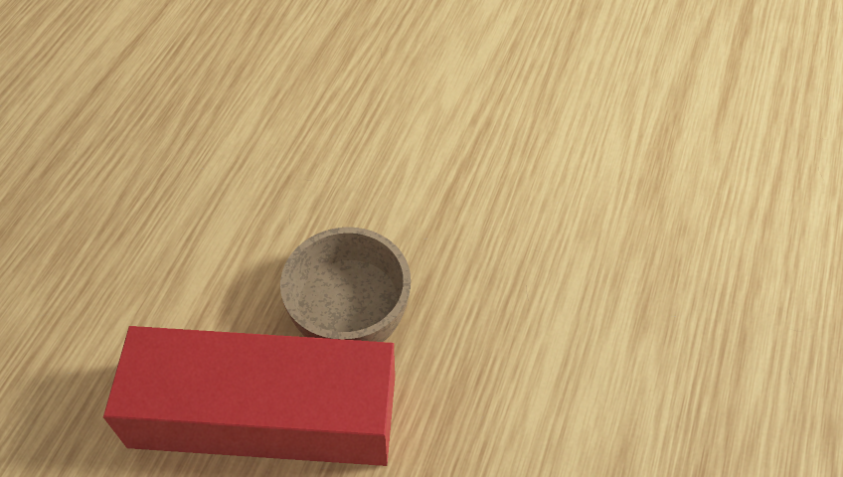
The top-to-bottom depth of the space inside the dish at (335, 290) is 0.027 m.
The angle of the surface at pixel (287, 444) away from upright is 0 degrees.
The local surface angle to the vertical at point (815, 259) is 90 degrees.
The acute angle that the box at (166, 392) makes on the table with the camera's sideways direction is 4 degrees.
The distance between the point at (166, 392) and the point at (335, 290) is 0.136 m.
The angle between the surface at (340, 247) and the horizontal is 81 degrees.
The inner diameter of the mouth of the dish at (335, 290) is 0.073 m.
